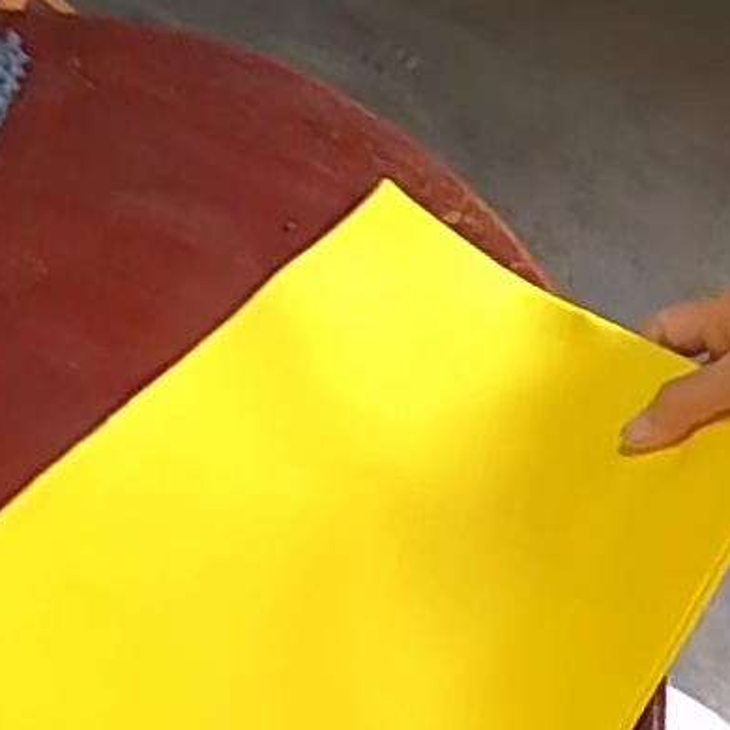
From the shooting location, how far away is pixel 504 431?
485 millimetres

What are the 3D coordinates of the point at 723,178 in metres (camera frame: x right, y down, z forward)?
(0.414, -0.213, 1.315)

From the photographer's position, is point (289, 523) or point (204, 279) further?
point (204, 279)

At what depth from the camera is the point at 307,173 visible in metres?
0.606

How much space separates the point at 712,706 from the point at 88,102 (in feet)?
2.102

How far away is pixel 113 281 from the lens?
571 millimetres

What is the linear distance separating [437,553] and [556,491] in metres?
0.055

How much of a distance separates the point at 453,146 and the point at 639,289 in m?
0.274

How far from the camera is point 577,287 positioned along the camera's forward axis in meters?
1.314

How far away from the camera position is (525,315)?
0.519 metres

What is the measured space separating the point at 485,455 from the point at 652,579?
93 millimetres

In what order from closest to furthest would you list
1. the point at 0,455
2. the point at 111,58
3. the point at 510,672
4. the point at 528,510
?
1. the point at 510,672
2. the point at 528,510
3. the point at 0,455
4. the point at 111,58

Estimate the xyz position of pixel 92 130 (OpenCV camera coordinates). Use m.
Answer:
(-0.140, -0.121, 0.636)

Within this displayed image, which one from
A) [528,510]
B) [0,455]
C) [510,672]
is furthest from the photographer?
[0,455]

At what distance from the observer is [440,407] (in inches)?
19.48

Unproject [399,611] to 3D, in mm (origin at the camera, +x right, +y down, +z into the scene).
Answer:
(14, 96, 443)

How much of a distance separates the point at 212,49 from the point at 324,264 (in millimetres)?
192

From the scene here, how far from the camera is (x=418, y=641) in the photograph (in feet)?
1.423

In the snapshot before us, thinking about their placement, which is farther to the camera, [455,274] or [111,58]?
[111,58]

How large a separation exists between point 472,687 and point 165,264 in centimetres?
26.7

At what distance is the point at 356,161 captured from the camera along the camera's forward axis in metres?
0.605

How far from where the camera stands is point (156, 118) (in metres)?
0.634

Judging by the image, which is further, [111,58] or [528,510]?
[111,58]
